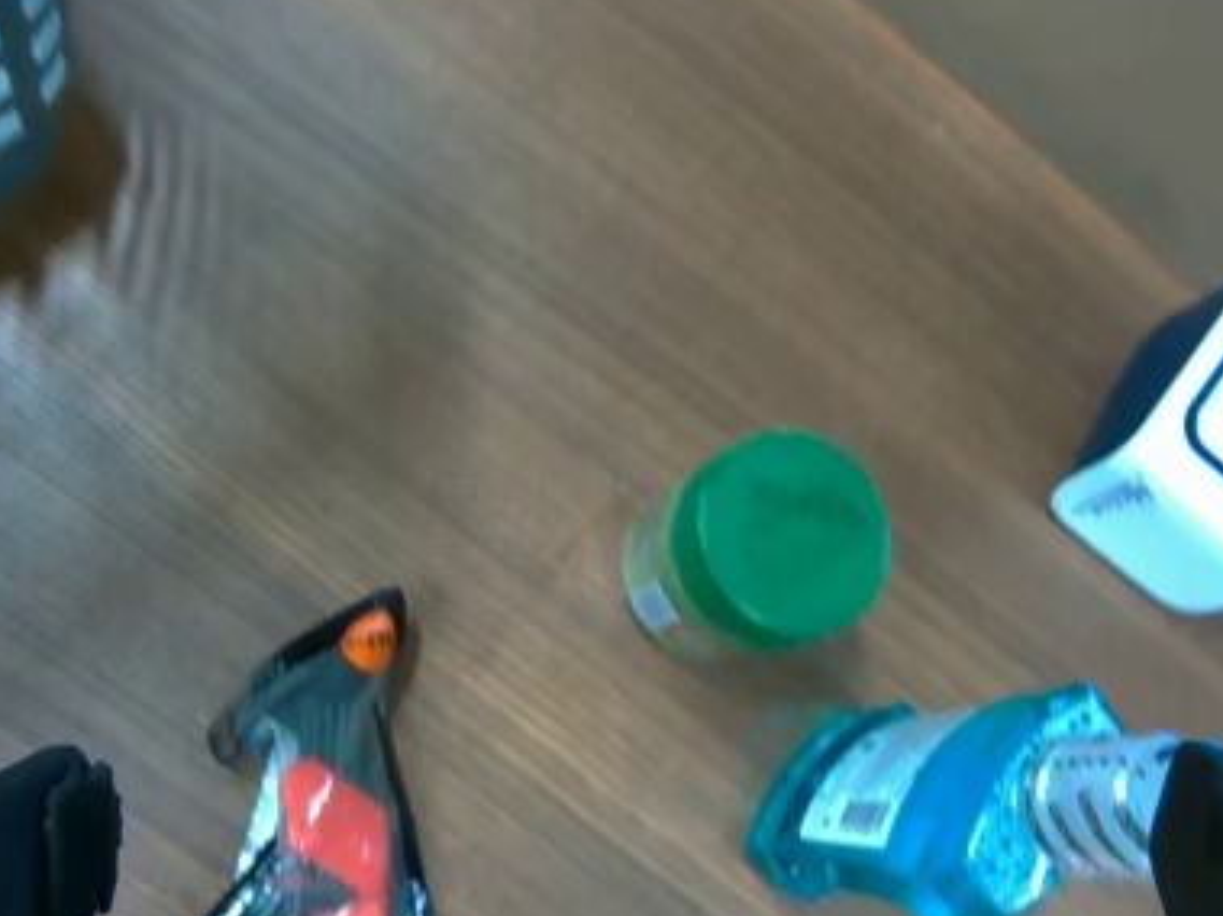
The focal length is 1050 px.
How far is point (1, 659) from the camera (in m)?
0.323
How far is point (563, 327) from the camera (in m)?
0.415
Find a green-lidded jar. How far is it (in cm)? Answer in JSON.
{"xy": [756, 556], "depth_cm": 31.7}
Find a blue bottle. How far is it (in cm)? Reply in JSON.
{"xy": [895, 820], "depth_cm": 29.5}
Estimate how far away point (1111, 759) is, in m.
0.244
